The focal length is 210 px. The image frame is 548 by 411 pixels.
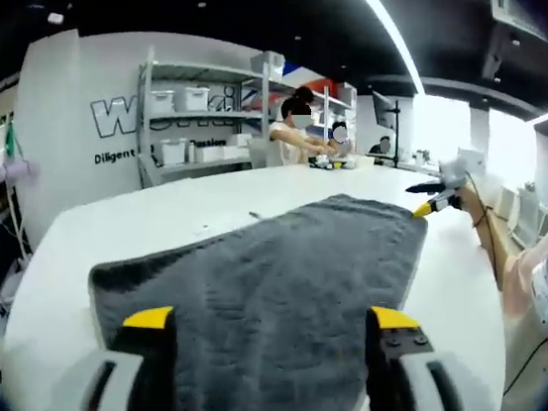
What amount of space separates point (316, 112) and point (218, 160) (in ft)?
7.385

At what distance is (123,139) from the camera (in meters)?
1.849

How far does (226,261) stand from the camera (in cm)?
30.0

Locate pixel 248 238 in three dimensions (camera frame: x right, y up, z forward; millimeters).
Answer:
(-47, -60, 376)

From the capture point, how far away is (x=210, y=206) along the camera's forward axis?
22.42 inches

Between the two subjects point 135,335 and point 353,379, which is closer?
point 135,335

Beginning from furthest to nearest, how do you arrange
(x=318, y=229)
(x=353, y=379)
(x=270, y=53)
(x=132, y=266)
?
(x=270, y=53) > (x=318, y=229) > (x=132, y=266) > (x=353, y=379)

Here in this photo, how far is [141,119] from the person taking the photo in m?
1.908

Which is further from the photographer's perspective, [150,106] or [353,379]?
[150,106]

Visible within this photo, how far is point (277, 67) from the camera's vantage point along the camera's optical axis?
2549 millimetres

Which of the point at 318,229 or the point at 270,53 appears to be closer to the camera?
the point at 318,229

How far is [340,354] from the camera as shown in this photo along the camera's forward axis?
151mm

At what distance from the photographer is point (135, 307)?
0.190 meters

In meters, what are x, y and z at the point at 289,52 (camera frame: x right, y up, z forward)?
(0.283, 2.957, 3.222)

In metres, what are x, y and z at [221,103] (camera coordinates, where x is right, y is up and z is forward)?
(-0.767, 1.491, 2.710)

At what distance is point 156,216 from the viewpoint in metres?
0.499

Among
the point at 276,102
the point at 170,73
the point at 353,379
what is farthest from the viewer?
the point at 276,102

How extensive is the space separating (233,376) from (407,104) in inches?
252.28

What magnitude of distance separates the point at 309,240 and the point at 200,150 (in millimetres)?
2125

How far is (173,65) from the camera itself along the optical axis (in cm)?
157.6

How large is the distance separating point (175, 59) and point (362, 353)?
3093mm

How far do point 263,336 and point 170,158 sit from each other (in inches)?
87.05

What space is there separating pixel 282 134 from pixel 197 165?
3.364ft
